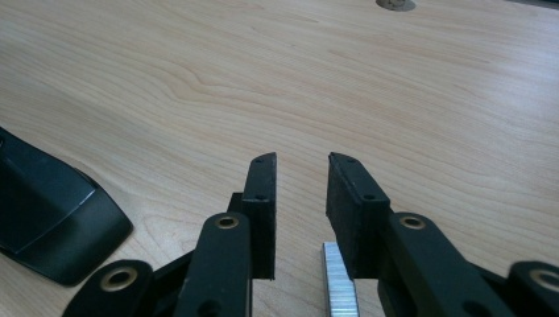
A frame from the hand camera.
The estimated depth of the spot at 431,17 from the camera is 13.3 in.
Of the spot at 160,156 and the spot at 360,205, the lower depth value goes to the spot at 360,205.
From the lens, the spot at 19,231 is about 5.4 in away.
The camera is separated from the spot at 393,134 by 8.1 in.
The estimated distance from the spot at 360,205 to the spot at 19,231 is 6.3 in.
As the crow flies, the spot at 468,256 to the spot at 160,156 is 7.4 in.
The distance between the lens and the spot at 310,218 is 6.3 in.
